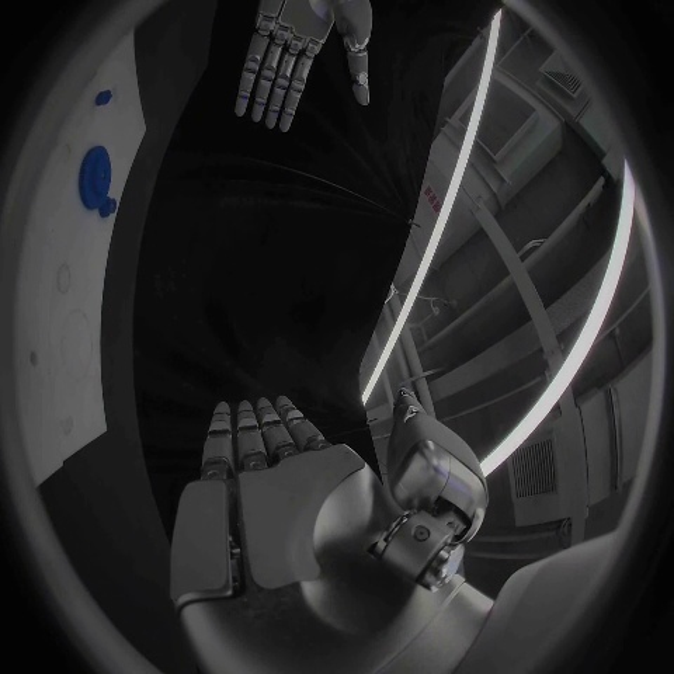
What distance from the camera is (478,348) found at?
6.303 feet

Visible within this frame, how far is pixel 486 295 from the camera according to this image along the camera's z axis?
165.4 cm

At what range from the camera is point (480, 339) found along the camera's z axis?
187.2 centimetres

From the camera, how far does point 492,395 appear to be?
5.615 feet

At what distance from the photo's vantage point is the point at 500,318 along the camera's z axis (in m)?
1.634

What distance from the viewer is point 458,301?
6.636 feet

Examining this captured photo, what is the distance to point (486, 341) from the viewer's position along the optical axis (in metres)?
1.819

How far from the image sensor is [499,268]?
1.549 m

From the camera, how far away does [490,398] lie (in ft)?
5.656
